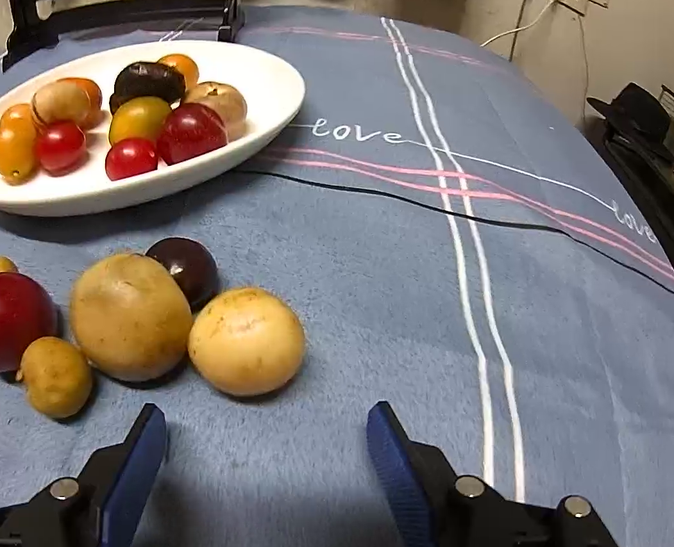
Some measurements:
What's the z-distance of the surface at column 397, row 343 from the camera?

15.7cm

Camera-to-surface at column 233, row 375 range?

11.7cm

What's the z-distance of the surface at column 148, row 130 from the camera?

19.3cm

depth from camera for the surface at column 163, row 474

10.6cm

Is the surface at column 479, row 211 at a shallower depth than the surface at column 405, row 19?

Yes

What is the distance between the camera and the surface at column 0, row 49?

90.3cm

